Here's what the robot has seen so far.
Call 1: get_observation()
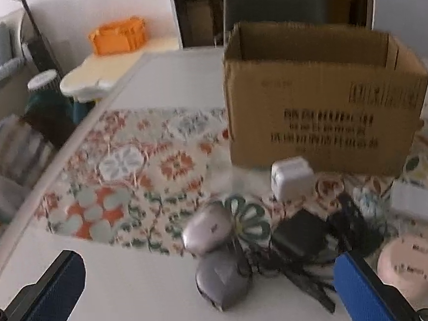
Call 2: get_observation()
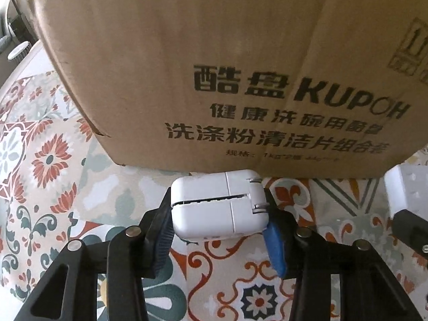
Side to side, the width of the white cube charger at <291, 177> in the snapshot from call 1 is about 5.1 cm.
